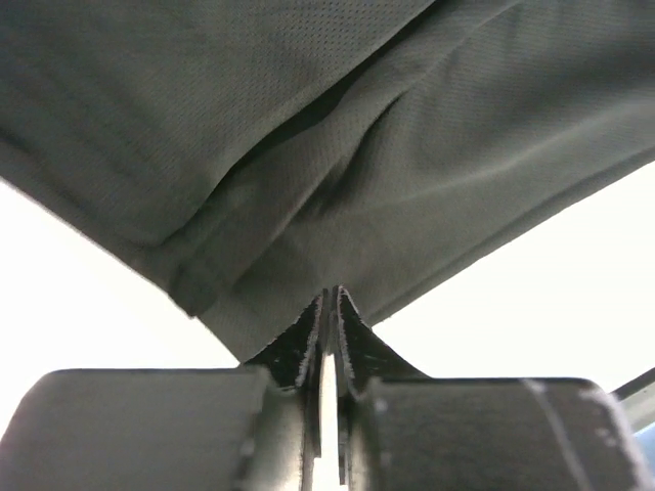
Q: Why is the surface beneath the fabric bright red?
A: It is not red; it is white.
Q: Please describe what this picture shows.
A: The picture shows a piece of dark, wrinkled fabric lying on a white surface, with the dark fingers of a gripper in the foreground.
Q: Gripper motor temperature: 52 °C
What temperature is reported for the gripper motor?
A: 52 °C.
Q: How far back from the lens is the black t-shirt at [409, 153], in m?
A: 0.142 m
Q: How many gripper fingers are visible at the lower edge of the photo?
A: Two.
